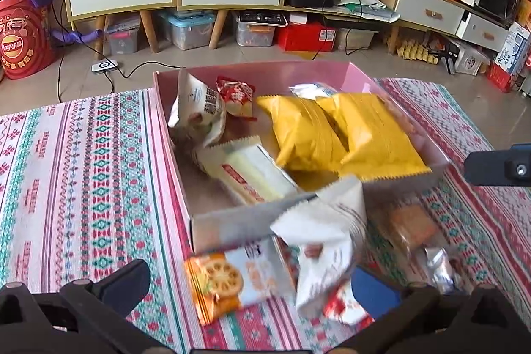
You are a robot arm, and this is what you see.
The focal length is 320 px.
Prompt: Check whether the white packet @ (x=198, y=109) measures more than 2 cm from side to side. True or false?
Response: True.

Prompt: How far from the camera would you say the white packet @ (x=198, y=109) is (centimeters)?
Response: 25.1

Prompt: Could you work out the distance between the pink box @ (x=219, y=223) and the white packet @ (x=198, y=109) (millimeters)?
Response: 102

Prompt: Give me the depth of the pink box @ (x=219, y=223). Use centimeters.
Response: 20.5

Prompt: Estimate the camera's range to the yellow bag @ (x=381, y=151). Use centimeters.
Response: 23.1

